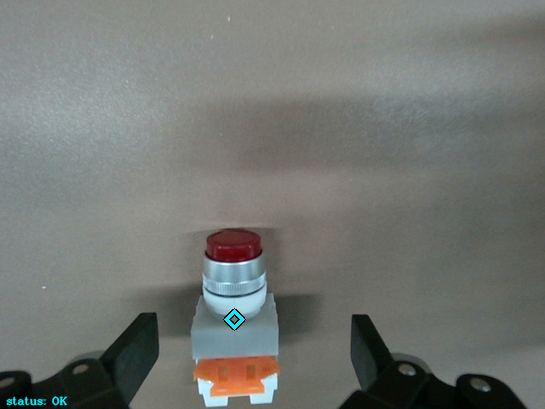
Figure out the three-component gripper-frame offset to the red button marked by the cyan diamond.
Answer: left 7 mm; up 17 mm; back 24 mm
